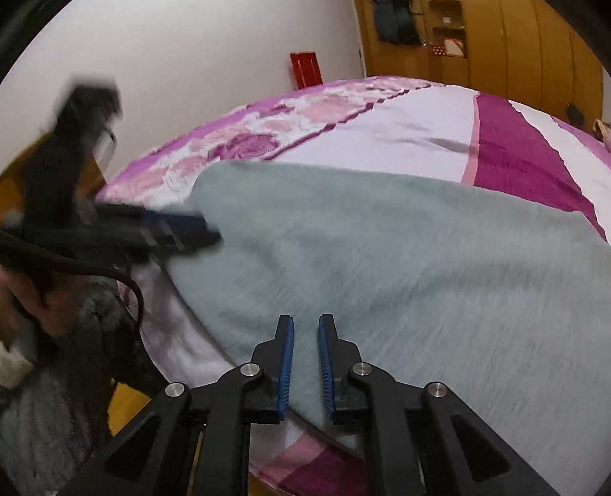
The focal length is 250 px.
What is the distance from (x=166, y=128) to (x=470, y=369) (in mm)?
1808

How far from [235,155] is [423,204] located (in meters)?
0.293

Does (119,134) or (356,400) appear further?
(119,134)

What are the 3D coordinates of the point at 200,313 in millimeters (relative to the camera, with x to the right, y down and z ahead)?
(-65, 40, 137)

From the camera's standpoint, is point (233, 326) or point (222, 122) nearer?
point (233, 326)

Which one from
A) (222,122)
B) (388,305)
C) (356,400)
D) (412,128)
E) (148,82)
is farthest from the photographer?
(148,82)

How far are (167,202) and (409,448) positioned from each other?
33.7 cm

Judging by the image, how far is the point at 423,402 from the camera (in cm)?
6.2

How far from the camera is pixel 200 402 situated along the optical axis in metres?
0.064

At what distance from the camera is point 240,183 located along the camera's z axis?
23.7cm

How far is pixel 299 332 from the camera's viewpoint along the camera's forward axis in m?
0.121

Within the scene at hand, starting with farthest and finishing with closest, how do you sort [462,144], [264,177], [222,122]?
[222,122], [462,144], [264,177]

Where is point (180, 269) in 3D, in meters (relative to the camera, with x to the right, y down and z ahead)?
(-0.091, 0.015, 0.161)

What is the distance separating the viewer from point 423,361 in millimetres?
97

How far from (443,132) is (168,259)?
42.2cm

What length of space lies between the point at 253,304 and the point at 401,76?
376.5cm

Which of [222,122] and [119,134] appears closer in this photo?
[222,122]

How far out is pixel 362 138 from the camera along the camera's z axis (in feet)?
1.077

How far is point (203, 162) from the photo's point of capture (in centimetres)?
36.5

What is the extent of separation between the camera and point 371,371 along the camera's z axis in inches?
2.98

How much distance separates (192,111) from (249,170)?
1.630m

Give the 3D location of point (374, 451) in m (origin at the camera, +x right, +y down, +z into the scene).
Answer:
(0.018, 0.051, 0.044)

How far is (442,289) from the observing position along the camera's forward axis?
12.1 cm
